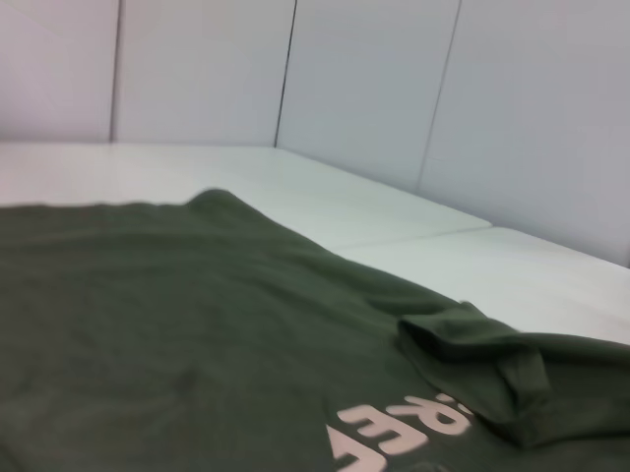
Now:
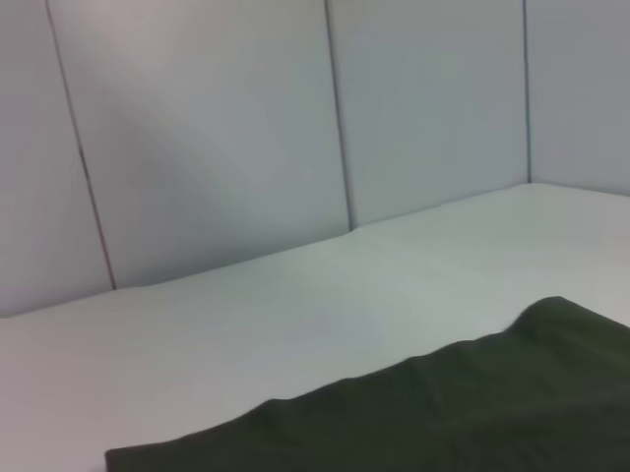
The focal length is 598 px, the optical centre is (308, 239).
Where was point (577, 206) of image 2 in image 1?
[299, 166]
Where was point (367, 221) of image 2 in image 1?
[126, 139]
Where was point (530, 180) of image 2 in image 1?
[275, 145]
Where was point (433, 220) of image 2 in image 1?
[186, 150]
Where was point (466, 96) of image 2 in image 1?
[234, 56]
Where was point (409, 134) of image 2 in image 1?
[180, 72]
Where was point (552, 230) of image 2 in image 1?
[274, 175]
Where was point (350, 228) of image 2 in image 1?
[110, 139]
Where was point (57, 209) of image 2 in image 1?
out of view
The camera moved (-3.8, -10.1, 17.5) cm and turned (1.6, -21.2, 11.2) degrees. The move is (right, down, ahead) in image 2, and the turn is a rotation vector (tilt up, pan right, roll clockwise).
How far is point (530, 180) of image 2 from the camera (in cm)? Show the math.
In image 1: (275, 145)
Lens distortion: small
Corrected for the turn = (275, 145) rotated by (-1.6, 21.2, -11.2) degrees = (484, 145)
Parallax in x = 484 − 530 = -46 px
Pixels from centre = 484 − 308 = 176 px
Depth = (focal length × move right − pixels from centre × move ahead) / parallax = (598 × (-3.8) − 176 × 17.5) / (-46) = (-2272.4 − 3080) / (-46) = -5352.4 / (-46) = 116.4 cm
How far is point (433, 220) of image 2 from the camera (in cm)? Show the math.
In image 1: (186, 150)
Lens distortion: small
Corrected for the turn = (186, 150) rotated by (-1.6, 21.2, -11.2) degrees = (395, 171)
Parallax in y = 171 − 220 = -49 px
Pixels from centre = 171 − 239 = -68 px
Depth = (focal length × move down − pixels from centre × move ahead) / parallax = (598 × (-10.1) − (-68) × 17.5) / (-49) = (-6039.8 − (-1190)) / (-49) = -4849.8 / (-49) = 99.0 cm
